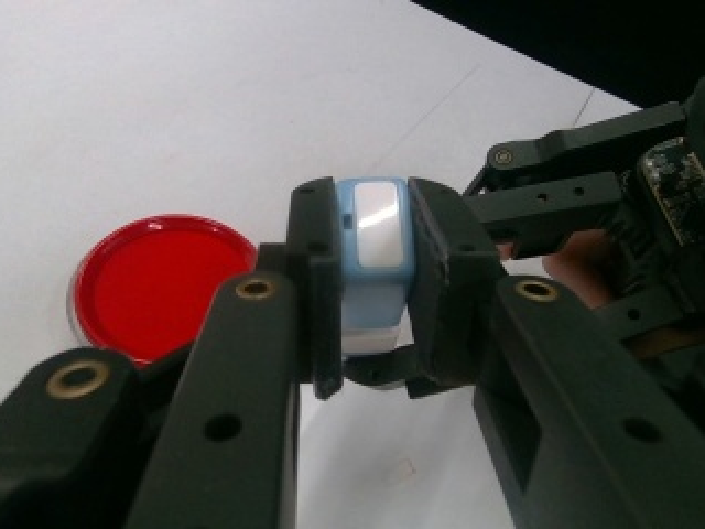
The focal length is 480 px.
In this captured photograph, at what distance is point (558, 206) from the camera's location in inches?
5.52

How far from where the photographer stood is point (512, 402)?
78 mm

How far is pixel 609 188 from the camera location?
0.454 feet

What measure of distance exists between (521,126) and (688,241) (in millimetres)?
258

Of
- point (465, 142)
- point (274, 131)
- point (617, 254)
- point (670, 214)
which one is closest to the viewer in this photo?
point (670, 214)

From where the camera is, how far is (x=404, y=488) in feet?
0.584

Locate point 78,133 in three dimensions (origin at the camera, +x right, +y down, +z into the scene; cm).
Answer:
(-14.7, -7.0, 25.0)

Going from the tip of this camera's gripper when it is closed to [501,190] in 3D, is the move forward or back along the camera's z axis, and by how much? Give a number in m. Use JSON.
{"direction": "forward", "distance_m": 0.044}

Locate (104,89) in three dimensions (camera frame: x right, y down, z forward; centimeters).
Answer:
(-14.7, -10.4, 27.7)

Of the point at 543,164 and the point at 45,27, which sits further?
the point at 45,27

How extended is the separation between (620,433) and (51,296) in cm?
20.6

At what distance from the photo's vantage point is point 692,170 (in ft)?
0.420

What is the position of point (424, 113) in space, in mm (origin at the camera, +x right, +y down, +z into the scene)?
(51, -107, 342)

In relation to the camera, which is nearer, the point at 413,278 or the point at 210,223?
the point at 413,278

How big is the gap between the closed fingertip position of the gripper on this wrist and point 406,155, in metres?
0.212

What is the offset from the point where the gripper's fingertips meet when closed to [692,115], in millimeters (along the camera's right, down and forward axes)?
(79, -31, 7)

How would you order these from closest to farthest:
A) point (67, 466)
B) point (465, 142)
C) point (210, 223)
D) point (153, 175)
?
point (67, 466), point (210, 223), point (153, 175), point (465, 142)

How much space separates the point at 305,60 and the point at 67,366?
1.087 ft

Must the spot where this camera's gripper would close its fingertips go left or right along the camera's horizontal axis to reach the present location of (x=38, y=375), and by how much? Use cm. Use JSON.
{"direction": "left", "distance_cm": 4.2}

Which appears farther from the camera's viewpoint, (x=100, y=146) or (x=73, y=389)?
(x=100, y=146)

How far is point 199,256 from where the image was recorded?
20.4 centimetres

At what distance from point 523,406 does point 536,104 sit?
0.368 meters

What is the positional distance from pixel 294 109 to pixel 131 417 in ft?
0.906

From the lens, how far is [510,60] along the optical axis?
0.430 m

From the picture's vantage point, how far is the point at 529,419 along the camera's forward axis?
3.00 inches

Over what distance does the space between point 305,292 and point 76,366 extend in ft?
0.123

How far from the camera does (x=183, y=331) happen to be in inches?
7.15
